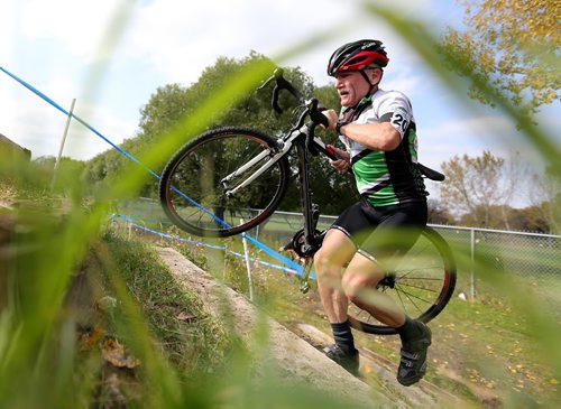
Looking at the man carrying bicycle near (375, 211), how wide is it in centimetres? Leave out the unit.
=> 41
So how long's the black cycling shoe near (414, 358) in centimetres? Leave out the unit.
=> 32
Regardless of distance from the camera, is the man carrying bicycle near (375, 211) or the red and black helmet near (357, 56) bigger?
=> man carrying bicycle
